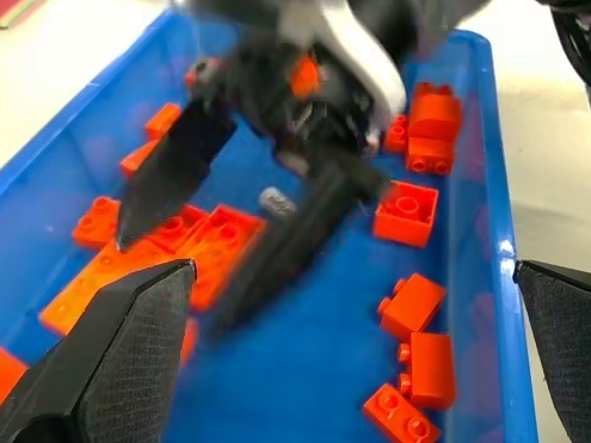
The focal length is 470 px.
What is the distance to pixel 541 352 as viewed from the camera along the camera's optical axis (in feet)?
0.291

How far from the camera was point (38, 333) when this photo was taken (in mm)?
222

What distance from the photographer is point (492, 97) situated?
28.0cm

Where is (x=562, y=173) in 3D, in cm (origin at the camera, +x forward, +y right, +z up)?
(32.3, 18.9, 3.4)

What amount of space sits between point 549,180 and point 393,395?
20.8 centimetres

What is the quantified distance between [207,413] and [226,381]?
0.63 inches

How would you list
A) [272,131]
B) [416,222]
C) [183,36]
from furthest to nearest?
[183,36], [416,222], [272,131]

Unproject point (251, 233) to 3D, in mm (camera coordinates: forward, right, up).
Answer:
(251, -23, -7)

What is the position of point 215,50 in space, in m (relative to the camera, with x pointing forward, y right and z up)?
(0.376, -0.063, 0.135)

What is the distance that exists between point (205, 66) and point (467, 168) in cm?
15.3

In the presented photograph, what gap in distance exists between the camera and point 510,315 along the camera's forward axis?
170mm

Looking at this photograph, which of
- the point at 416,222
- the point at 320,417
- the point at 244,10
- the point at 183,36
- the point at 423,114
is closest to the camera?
the point at 244,10

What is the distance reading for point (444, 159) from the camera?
296mm

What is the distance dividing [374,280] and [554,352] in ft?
0.532

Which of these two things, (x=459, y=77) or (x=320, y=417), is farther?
(x=459, y=77)

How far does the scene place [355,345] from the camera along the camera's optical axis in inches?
8.67

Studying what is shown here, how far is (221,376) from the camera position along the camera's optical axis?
21.0cm

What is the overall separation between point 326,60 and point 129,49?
7.43 inches

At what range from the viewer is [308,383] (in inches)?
8.17

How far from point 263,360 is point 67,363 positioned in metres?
0.160

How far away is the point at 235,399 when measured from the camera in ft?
0.667

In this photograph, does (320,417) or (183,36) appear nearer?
(320,417)
